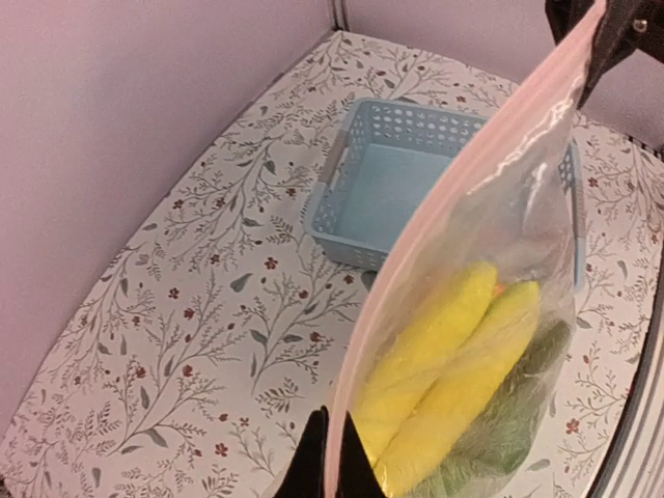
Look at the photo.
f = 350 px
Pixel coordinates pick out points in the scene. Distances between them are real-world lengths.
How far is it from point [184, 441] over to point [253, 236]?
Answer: 27.8 centimeters.
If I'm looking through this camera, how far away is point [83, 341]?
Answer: 43.1 centimeters.
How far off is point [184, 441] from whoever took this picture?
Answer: 35.3 centimeters.
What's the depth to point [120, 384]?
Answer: 39.4 centimeters.
